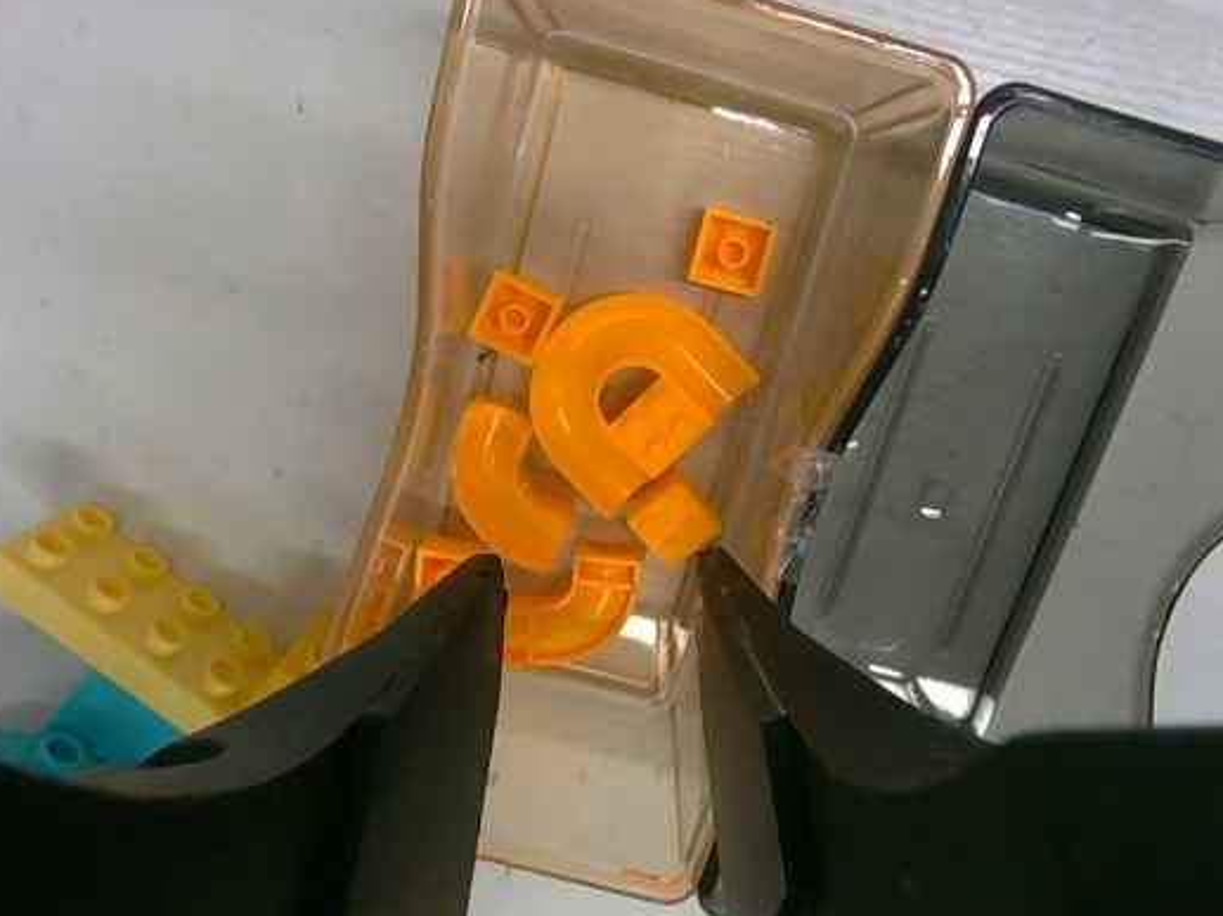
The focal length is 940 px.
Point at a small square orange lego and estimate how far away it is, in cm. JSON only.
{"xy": [734, 244], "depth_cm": 20.2}
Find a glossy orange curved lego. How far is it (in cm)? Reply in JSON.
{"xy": [519, 517], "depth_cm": 22.0}
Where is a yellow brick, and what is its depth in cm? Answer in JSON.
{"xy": [93, 588], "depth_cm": 20.8}
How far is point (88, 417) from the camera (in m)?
0.225
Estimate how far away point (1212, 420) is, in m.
0.219
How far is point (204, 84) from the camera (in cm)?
20.4
